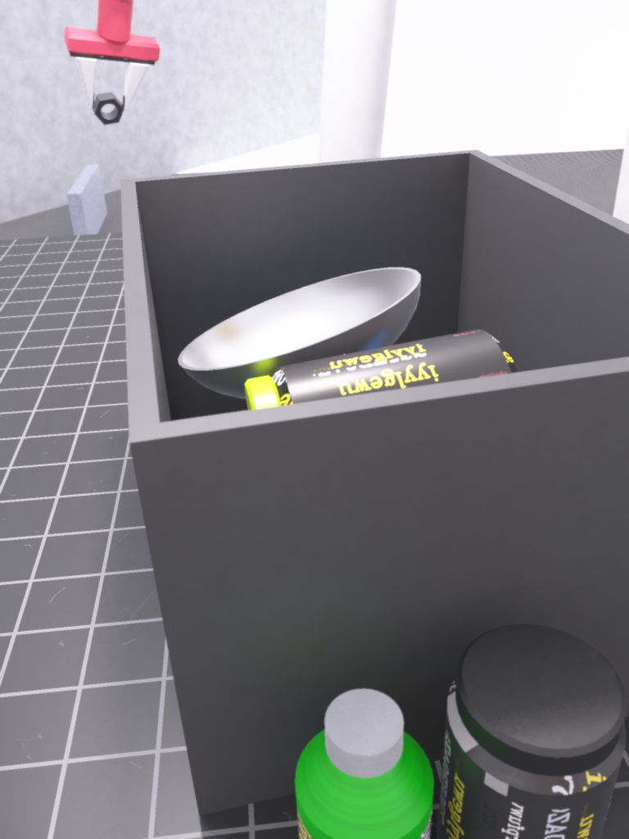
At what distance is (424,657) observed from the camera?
359mm

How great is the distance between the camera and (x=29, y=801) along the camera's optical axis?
0.39m

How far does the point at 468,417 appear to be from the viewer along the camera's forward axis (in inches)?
11.60

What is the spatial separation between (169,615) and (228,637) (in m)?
0.03

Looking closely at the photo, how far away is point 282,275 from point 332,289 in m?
0.11

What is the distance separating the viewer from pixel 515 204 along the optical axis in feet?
1.90

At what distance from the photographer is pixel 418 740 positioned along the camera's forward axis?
1.278 ft

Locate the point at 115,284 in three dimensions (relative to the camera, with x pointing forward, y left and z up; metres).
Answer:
(1.027, 0.268, 0.181)

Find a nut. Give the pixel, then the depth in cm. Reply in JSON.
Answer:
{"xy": [111, 115], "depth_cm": 116.2}

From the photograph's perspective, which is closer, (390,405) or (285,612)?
(390,405)

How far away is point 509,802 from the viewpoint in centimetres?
29.0

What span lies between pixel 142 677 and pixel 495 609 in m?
0.22

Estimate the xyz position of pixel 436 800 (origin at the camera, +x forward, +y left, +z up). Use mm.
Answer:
(383, -61, -191)

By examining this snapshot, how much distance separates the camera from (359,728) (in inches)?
11.35

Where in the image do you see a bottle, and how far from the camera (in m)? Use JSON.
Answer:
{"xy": [364, 774], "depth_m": 0.284}

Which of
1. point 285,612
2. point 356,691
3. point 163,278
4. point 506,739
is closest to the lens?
point 506,739

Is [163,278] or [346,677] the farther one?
[163,278]

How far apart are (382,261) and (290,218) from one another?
3.68 inches

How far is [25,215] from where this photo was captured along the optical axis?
4.01 m
